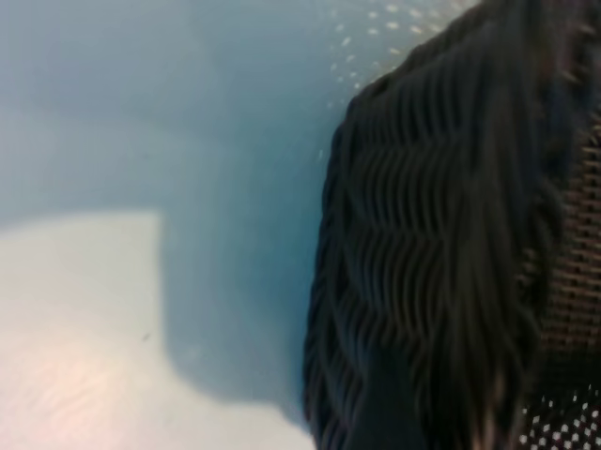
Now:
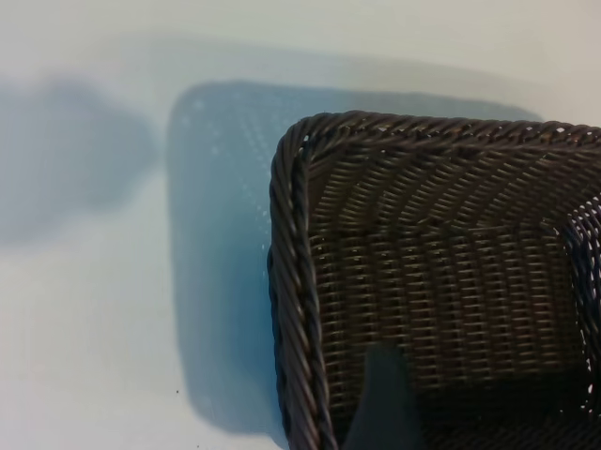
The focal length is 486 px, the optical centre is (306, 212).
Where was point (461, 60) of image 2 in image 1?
out of view
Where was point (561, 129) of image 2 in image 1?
out of view
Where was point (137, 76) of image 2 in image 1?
out of view
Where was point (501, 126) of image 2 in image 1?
out of view
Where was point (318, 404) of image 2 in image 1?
moved
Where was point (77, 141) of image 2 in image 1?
out of view
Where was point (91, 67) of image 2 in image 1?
out of view
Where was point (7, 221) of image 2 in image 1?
out of view
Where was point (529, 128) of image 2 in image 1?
out of view
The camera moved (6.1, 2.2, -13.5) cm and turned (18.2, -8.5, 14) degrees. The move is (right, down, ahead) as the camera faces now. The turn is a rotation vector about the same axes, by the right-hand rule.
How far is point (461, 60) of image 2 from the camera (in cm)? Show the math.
Match in image 1: out of view, so can't triangulate
Depth: about 27.3 cm
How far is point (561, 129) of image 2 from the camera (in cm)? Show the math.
Match in image 1: out of view, so can't triangulate
Depth: about 18.8 cm
